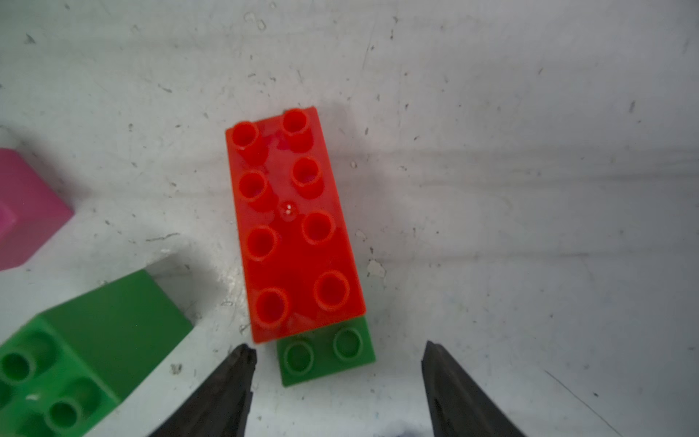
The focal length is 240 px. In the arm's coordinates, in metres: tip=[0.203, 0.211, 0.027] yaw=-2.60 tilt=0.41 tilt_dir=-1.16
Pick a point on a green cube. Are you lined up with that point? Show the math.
Green cube: pixel (327, 358)
Where the gripper would land: (340, 338)
Gap right in the image ≈ -0.007 m
Gap up in the image ≈ 0.009 m (as if seen from straight overhead; perspective puts the point's pixel below the landing spot)
Image right, in the arm's axes = (cos(yaw), sin(yaw)) = (cos(-2.60), sin(-2.60)) = (-0.857, -0.516)
Image up, in the arm's axes = (-sin(yaw), cos(yaw)) = (0.516, -0.857)
Move = gap right * image right + gap up * image up = -0.007 * (-0.857, -0.516) + 0.009 * (0.516, -0.857) = (0.011, -0.004) m
Goal = tip + move = (0.203, 0.211) + (0.011, -0.004) = (0.214, 0.207) m
Length of the move = sqrt(0.011^2 + (-0.004)^2) = 0.012 m
Lined up (within 0.02 m)? 0.012 < 0.02, so yes
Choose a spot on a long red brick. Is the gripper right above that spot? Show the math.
Long red brick: pixel (295, 223)
Where the gripper would land: (340, 338)
Gap right in the image ≈ -0.015 m
Gap up in the image ≈ 0.050 m
Image right, in the arm's axes = (cos(yaw), sin(yaw)) = (cos(-2.60), sin(-2.60)) = (-0.857, -0.516)
Image up, in the arm's axes = (-sin(yaw), cos(yaw)) = (0.516, -0.857)
Move = gap right * image right + gap up * image up = -0.015 * (-0.857, -0.516) + 0.050 * (0.516, -0.857) = (0.039, -0.035) m
Goal = tip + move = (0.203, 0.211) + (0.039, -0.035) = (0.242, 0.176) m
Length of the move = sqrt(0.039^2 + (-0.035)^2) = 0.052 m
Lined up (within 0.02 m)? 0.052 >= 0.02, so no
